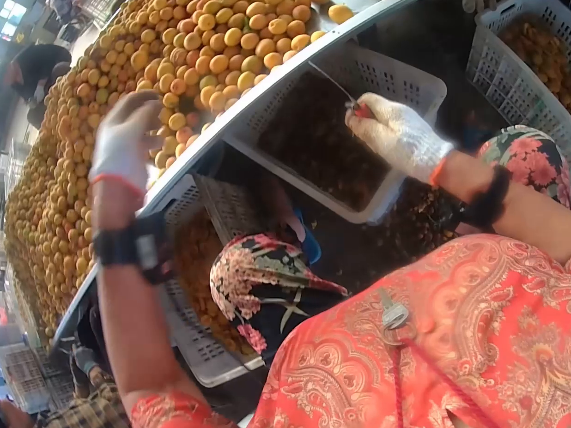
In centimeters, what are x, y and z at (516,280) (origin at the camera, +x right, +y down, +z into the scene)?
(17.5, 5.5, 16.1)

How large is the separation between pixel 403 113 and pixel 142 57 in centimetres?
68.0

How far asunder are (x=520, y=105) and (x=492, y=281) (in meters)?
0.698

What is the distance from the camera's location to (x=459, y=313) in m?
0.173

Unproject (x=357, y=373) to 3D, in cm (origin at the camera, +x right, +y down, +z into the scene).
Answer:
(5.1, 12.8, 19.5)

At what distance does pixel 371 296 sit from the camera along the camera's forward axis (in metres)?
0.262

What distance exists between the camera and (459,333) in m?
0.162

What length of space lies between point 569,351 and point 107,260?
1.260 feet

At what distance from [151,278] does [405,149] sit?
0.287 meters

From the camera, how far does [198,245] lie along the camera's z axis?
0.925 m

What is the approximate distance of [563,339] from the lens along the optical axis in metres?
0.099

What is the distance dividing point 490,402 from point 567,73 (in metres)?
0.954

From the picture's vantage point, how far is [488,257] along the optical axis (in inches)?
7.56

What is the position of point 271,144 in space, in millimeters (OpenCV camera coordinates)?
(-51, -226, 917)

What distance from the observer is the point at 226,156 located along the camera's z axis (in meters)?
1.061

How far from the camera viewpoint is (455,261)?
8.40 inches

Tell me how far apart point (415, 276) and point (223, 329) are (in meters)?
0.739

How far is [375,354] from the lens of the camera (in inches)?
7.87
